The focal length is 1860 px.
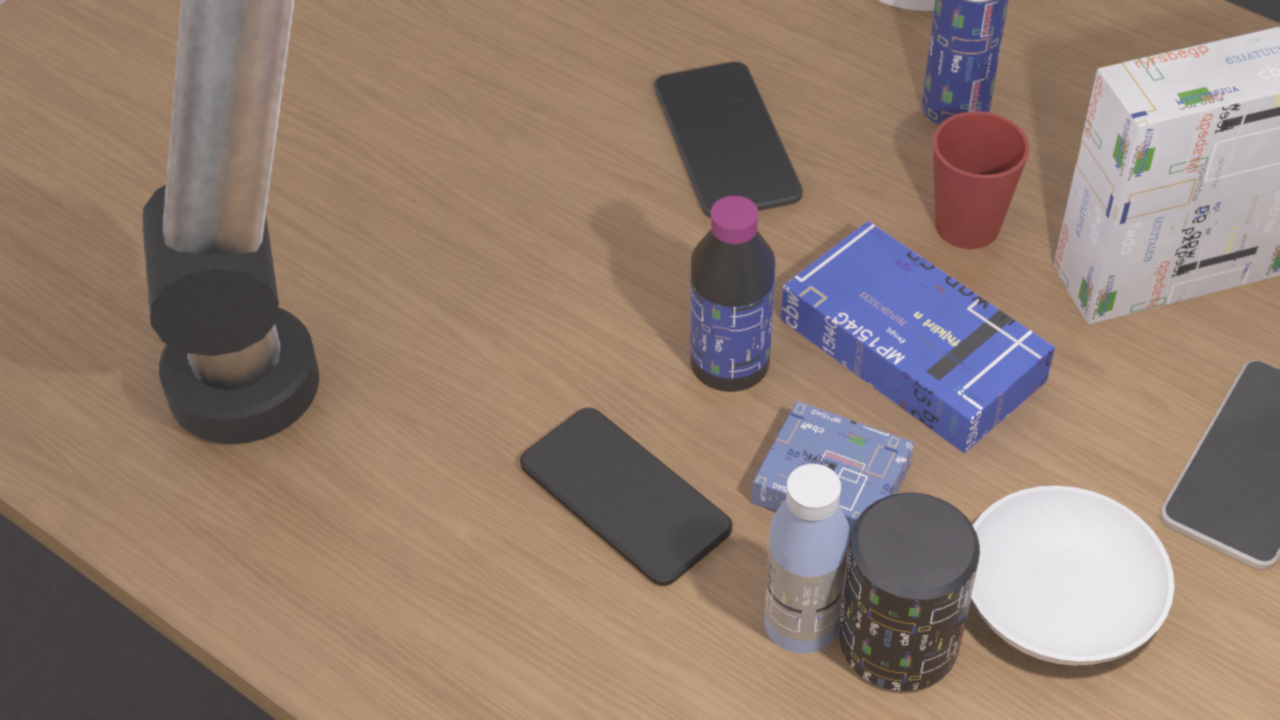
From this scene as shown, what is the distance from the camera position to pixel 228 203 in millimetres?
1116

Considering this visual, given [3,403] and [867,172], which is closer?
[3,403]

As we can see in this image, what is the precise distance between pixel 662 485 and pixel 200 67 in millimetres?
399

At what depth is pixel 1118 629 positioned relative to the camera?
3.754ft

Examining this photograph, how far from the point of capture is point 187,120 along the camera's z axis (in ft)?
3.533

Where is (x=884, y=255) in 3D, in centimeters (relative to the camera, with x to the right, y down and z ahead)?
(17.2, -7.3, 130.7)

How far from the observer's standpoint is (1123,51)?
149.8cm

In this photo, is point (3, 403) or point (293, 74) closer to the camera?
point (3, 403)

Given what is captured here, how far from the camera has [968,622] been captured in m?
1.157

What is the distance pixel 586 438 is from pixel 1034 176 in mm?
418

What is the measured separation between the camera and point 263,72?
1052 mm

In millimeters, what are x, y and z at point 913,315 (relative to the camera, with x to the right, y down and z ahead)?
(187, -30, 1271)

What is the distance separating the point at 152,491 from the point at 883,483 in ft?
1.578

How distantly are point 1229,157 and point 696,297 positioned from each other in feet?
1.183

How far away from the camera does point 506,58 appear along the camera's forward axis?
150.5cm

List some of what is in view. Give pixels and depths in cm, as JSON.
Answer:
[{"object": "bottle", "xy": [807, 562], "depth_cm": 106.9}, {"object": "phone", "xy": [1235, 474], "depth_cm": 121.7}]

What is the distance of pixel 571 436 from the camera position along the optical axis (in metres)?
1.246
